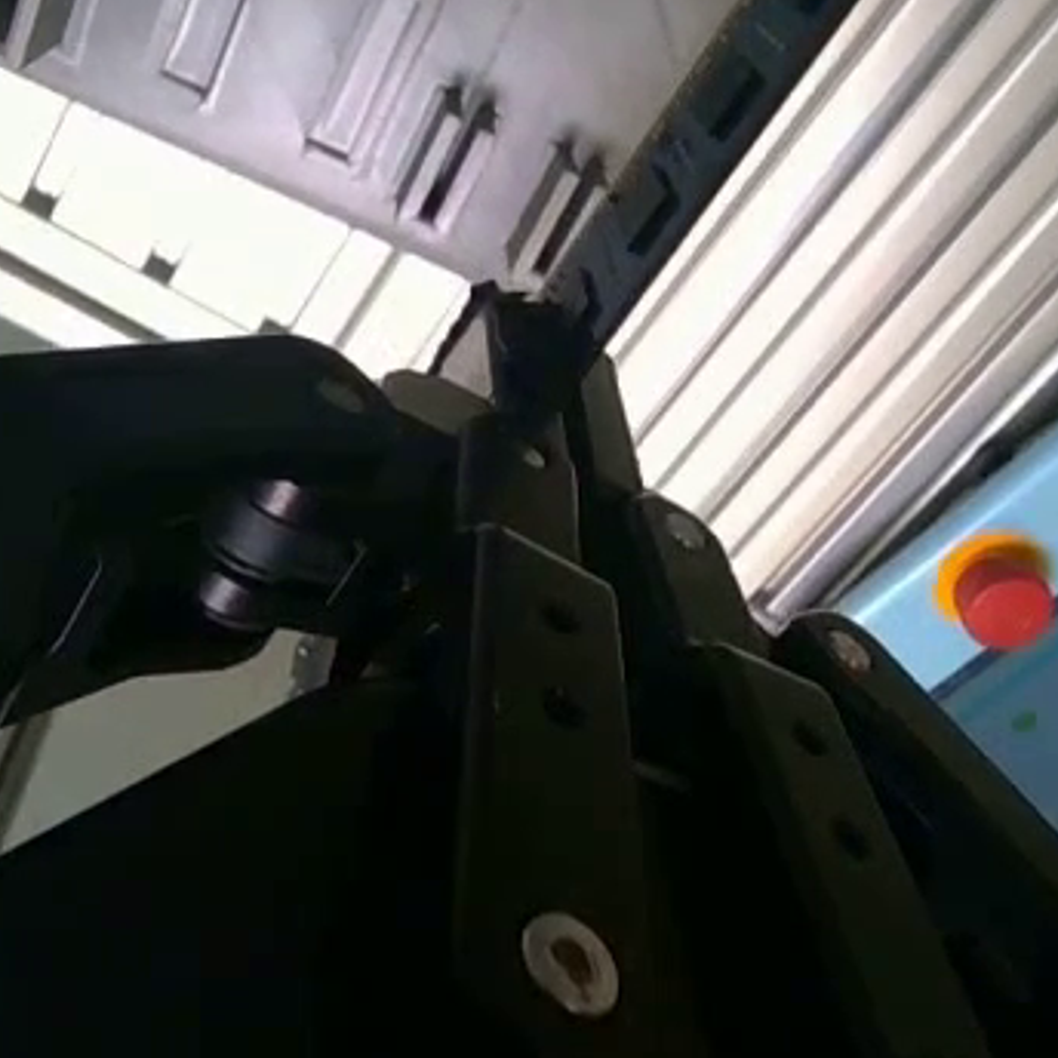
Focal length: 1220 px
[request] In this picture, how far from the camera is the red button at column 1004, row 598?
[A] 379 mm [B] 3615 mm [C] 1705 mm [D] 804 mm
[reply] [A] 379 mm
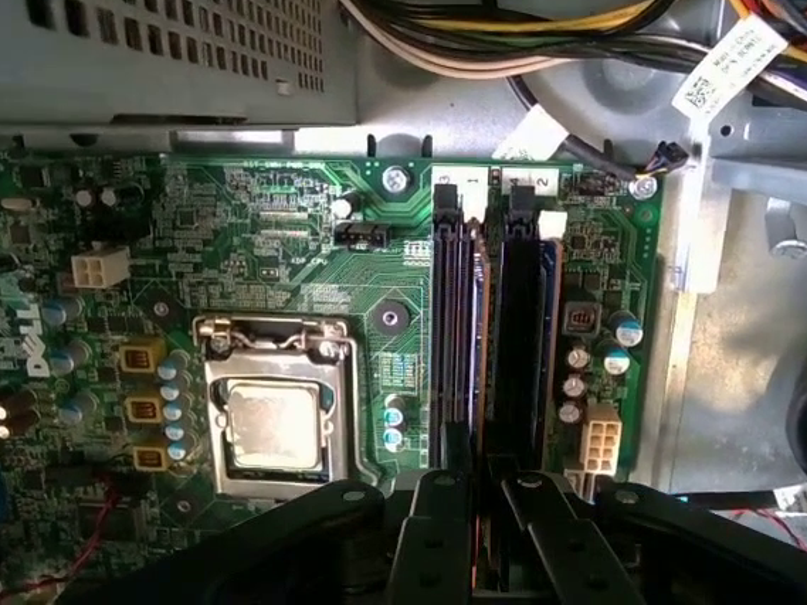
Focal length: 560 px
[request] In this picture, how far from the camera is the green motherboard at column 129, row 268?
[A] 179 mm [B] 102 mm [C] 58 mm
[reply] [A] 179 mm
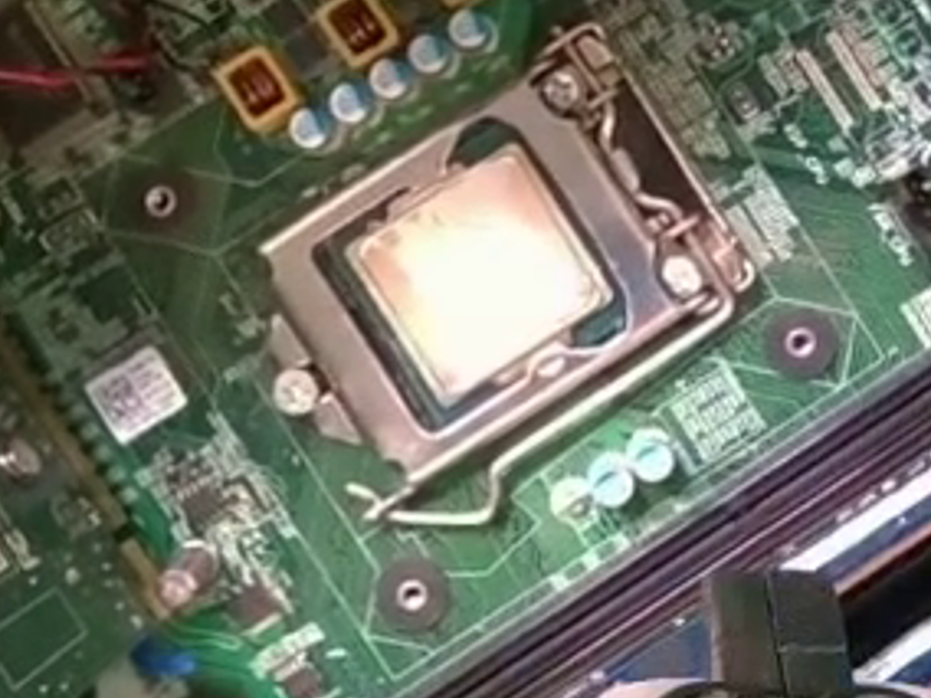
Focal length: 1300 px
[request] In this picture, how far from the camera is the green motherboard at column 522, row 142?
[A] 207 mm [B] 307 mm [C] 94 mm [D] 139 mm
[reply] [A] 207 mm
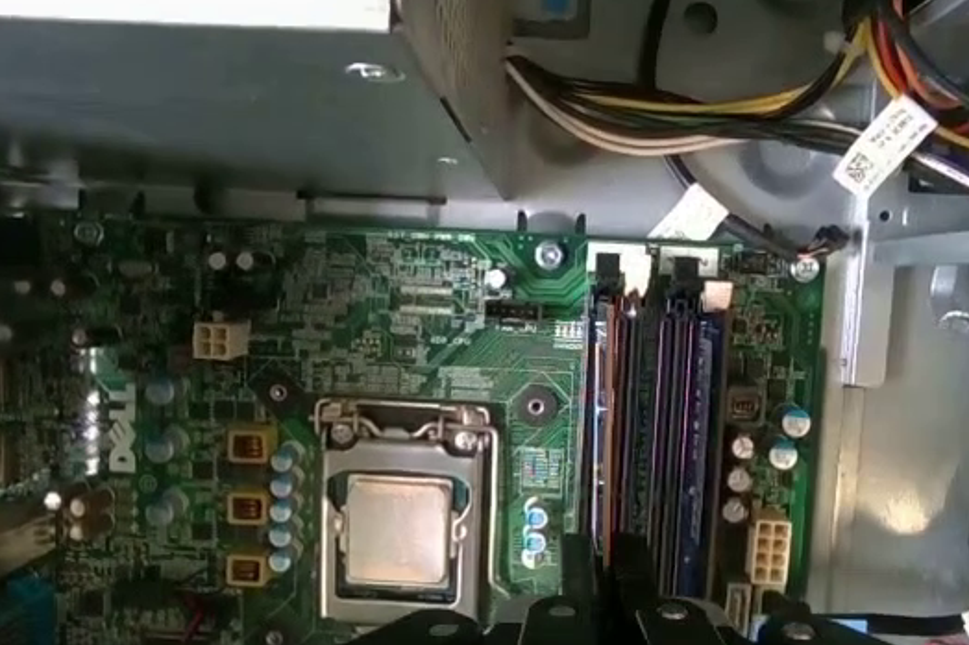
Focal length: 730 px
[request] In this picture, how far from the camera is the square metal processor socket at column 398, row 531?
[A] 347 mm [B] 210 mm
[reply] [B] 210 mm
